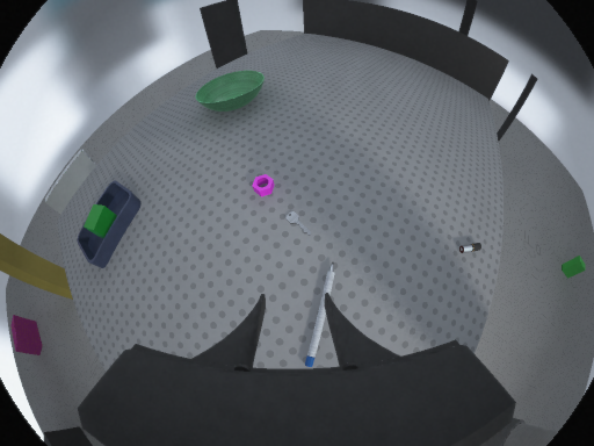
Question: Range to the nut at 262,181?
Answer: 35.7 centimeters

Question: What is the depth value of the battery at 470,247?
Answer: 27.0 centimeters

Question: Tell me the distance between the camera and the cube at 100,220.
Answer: 29.1 centimeters

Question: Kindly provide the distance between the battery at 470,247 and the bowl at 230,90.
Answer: 71.3 centimeters

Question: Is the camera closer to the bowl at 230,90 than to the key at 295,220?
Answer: no

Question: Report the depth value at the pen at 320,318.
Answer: 24.9 centimeters

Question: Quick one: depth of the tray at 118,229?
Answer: 31.8 centimeters

